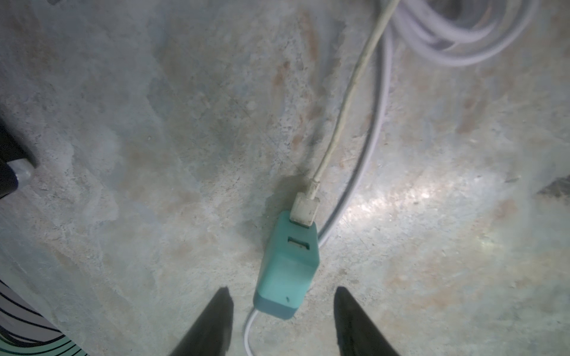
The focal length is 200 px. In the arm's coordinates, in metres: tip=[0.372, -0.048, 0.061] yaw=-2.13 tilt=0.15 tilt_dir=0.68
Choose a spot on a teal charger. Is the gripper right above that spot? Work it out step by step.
Teal charger: pixel (288, 265)
Where the gripper would land: (285, 269)
Error right in the image ≈ 0.001 m
Error up in the image ≈ 0.002 m
Image right, in the arm's axes = (cos(yaw), sin(yaw)) = (cos(-2.13), sin(-2.13)) = (-0.531, -0.848)
Image up, in the arm's axes = (-sin(yaw), cos(yaw)) = (0.848, -0.531)
Move = error right · image right + error up · image up = 0.001 · (-0.531, -0.848) + 0.002 · (0.848, -0.531) = (0.001, -0.002) m
New position = tip + move = (0.372, -0.048) + (0.001, -0.002) = (0.373, -0.050) m
Distance to move = √(0.001² + (-0.002)²) = 0.002 m
Lined up (within 0.02 m)? 0.002 < 0.02, so yes
